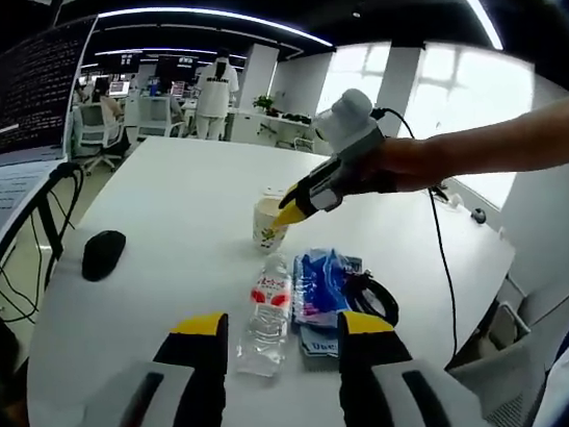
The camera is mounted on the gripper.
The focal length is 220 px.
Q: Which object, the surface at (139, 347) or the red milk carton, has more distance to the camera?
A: No red milk carton visible
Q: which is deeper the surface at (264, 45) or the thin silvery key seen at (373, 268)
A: No thin silvery key in view
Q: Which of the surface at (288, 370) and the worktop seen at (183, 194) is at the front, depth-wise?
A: The surface at (288, 370)
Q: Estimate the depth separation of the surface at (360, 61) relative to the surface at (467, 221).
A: 2240 millimetres
